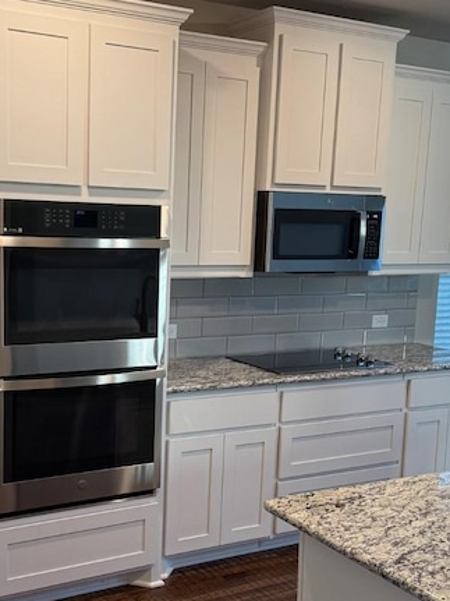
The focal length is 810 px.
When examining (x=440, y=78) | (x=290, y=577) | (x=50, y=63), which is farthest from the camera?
(x=440, y=78)

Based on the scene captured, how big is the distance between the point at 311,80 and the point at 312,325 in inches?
54.0

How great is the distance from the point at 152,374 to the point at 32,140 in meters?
1.05

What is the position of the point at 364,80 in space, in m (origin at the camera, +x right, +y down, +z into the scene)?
(0.67, -1.06, 4.00)

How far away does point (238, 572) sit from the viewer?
12.1ft

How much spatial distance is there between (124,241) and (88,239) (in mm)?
154

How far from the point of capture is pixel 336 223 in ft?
13.3

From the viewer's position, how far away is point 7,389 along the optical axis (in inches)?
117

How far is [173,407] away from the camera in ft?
11.4

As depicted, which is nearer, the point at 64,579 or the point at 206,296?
the point at 64,579

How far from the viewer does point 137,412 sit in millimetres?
3336

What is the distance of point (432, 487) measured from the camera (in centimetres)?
228

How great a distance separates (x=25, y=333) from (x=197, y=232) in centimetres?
102

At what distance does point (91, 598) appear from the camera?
3344 millimetres

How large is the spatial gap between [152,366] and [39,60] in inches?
49.8

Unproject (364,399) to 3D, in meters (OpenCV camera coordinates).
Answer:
(0.69, 0.50, 4.06)

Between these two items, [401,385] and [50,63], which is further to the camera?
[401,385]

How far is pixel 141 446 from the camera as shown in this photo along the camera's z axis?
3.36m

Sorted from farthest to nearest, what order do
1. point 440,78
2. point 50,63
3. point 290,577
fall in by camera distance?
1. point 440,78
2. point 290,577
3. point 50,63

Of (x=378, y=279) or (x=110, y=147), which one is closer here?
(x=110, y=147)

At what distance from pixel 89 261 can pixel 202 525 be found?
135 centimetres

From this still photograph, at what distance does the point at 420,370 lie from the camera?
4.20 metres

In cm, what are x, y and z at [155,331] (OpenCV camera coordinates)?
(-29, 13, 332)
